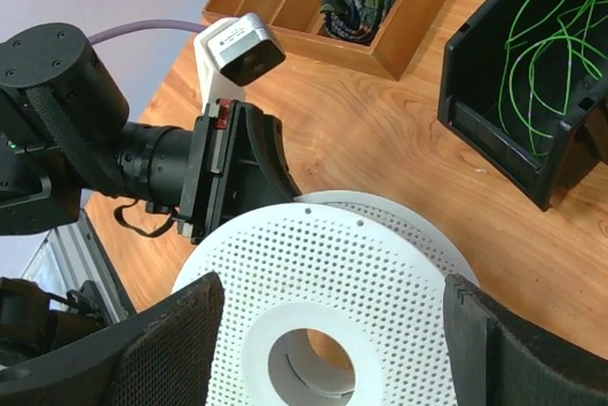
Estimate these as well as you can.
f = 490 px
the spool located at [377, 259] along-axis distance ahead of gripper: 0.069 metres.
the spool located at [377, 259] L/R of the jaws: Right.
